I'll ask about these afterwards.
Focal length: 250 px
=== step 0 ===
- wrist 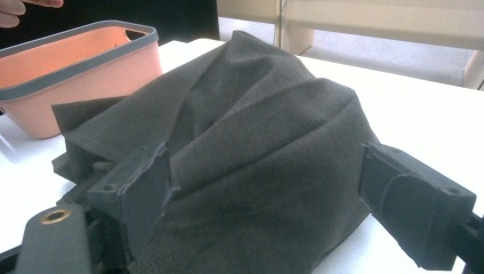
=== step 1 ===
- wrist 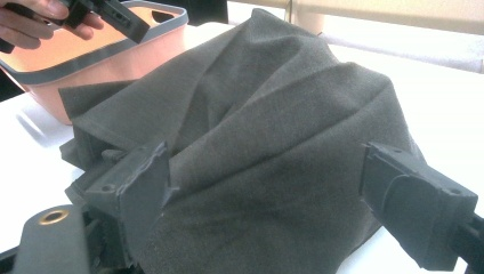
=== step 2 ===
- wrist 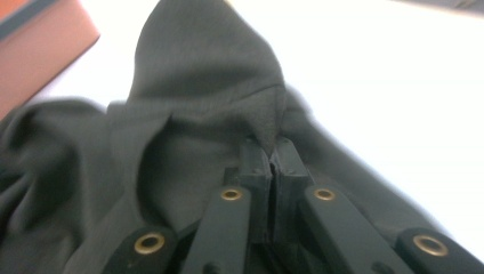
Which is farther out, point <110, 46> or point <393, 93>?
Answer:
Point <110, 46>
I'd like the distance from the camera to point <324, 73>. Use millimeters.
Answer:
292 mm
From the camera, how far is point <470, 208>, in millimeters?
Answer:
201 mm
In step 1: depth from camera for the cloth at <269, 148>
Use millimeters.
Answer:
131 mm
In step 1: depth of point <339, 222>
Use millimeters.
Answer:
147 mm
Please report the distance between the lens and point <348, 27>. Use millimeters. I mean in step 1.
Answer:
2070 mm
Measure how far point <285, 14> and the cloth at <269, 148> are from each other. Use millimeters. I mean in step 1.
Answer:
1838 mm
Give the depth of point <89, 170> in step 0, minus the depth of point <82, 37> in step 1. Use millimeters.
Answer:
-54 mm
